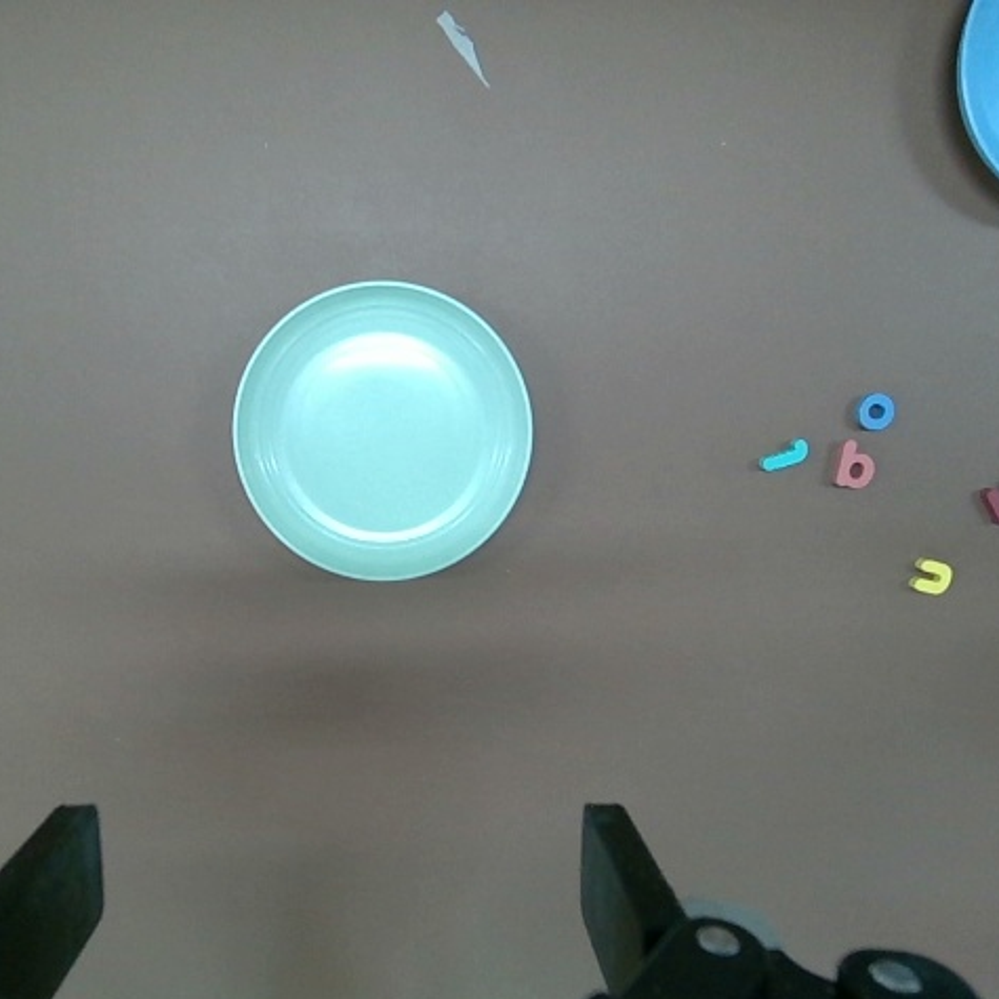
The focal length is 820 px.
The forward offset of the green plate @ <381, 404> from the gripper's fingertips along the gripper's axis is 0.401 m.
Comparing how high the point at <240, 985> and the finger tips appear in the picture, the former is lower.
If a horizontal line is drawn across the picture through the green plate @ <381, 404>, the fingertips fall below it.
